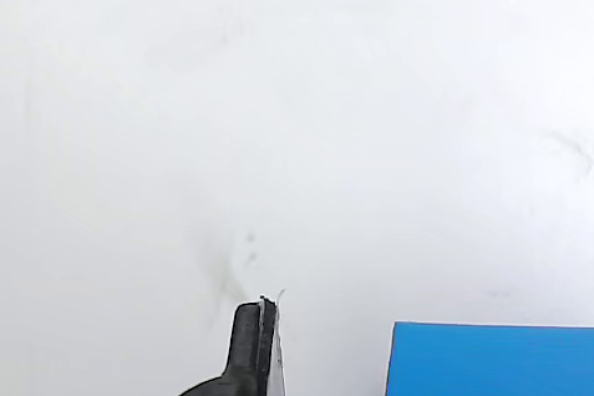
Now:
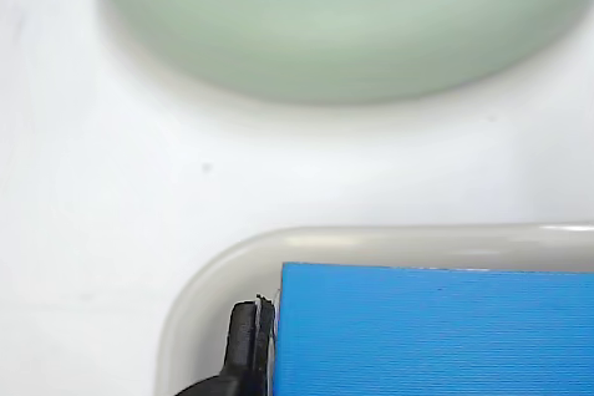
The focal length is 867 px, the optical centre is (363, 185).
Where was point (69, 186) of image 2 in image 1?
out of view
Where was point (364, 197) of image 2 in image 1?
out of view
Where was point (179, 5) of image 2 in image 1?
out of view
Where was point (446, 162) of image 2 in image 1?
out of view
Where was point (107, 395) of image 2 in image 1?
out of view
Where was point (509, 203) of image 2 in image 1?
out of view
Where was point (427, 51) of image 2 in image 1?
out of view
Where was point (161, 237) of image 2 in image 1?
out of view
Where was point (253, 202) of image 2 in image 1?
out of view
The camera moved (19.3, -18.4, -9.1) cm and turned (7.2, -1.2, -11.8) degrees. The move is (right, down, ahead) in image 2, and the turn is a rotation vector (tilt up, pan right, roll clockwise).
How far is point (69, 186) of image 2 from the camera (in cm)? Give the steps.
Same point in image 1: out of view, so can't triangulate
Estimated depth ~ 43.3 cm
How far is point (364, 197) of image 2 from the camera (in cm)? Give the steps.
Same point in image 1: out of view, so can't triangulate
Estimated depth ~ 41.5 cm
